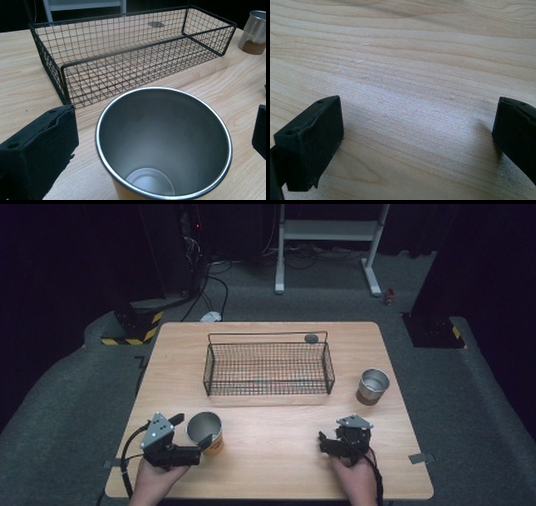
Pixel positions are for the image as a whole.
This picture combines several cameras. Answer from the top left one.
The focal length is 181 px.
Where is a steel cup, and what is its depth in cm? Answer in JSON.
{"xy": [164, 141], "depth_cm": 17.6}
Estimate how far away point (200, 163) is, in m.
0.146
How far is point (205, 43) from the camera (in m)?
0.479
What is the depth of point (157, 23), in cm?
54.6
